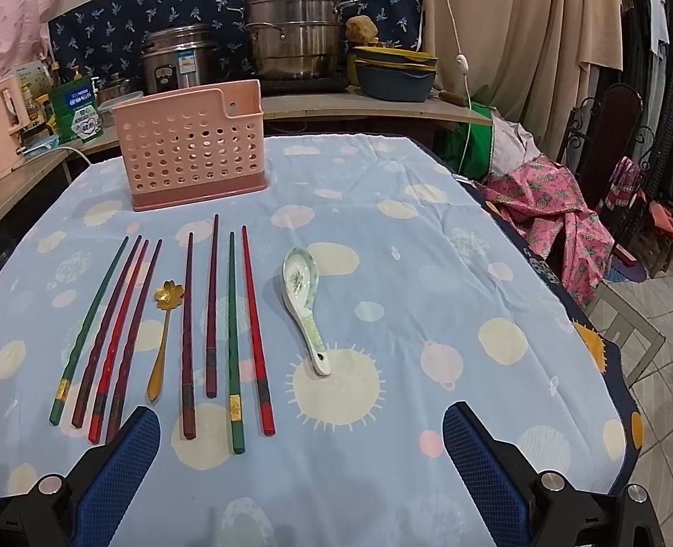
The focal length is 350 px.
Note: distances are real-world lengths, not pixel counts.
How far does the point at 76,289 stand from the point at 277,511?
11.67 inches

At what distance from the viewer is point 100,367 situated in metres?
0.223

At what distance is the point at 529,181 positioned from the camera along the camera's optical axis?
0.896 metres

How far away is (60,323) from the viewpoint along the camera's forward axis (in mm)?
253

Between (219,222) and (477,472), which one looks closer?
(477,472)

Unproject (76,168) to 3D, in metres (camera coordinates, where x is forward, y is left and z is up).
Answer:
(0.710, 0.671, 0.303)

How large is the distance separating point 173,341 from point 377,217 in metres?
0.254

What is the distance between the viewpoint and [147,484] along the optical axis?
16.1cm

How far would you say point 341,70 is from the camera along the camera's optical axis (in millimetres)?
1037

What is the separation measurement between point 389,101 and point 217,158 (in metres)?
0.641

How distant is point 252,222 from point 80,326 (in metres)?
0.214

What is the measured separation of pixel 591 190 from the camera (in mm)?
926

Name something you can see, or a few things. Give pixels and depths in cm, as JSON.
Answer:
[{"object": "gold flower-bowl spoon", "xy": [163, 339], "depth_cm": 25.1}, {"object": "white ceramic spoon", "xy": [305, 305], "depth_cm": 28.4}, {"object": "pink perforated utensil holder", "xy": [194, 147], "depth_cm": 38.6}, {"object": "chair", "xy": [556, 215], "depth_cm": 83.3}, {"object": "blue spotted tablecloth", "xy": [443, 339], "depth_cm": 26.6}]

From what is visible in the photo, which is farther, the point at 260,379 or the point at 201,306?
the point at 201,306

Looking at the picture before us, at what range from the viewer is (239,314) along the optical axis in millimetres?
274

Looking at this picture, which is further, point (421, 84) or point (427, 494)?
point (421, 84)

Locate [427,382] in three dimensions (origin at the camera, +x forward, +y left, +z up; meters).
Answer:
(0.236, -0.066, -0.076)

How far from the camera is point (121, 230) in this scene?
1.219 feet
